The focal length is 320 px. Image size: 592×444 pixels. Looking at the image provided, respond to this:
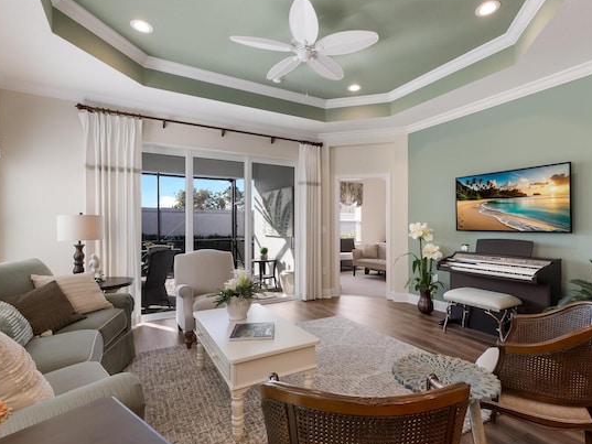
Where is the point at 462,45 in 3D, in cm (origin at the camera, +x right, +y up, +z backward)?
(184, 195, -341)

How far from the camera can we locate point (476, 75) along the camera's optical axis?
11.7ft

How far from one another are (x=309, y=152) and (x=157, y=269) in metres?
3.09

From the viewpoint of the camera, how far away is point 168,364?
3.05m

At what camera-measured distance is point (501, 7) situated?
109 inches

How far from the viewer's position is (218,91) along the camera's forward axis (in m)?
4.29

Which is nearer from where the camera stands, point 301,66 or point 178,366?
point 178,366

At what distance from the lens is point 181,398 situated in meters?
2.46

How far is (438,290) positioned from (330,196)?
7.91 ft

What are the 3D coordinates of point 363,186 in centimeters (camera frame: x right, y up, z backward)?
(201, 106, -940)

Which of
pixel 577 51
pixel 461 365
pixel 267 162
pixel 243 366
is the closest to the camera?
pixel 461 365

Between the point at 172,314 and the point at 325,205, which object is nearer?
the point at 172,314

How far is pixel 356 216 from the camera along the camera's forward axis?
9675 mm

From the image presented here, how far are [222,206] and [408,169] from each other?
316 cm

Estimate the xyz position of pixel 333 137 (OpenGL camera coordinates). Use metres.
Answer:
(0.69, 1.56, -5.77)

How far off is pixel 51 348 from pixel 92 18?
113 inches

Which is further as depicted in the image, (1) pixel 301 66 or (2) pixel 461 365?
(1) pixel 301 66

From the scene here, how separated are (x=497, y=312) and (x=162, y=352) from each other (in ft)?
12.0

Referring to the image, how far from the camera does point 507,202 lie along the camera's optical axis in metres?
3.82

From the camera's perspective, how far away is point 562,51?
286 cm

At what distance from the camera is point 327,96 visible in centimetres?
489

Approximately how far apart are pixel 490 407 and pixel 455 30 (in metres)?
3.33

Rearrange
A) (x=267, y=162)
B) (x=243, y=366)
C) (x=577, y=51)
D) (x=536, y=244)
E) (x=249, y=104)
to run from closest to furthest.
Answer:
(x=243, y=366)
(x=577, y=51)
(x=536, y=244)
(x=249, y=104)
(x=267, y=162)
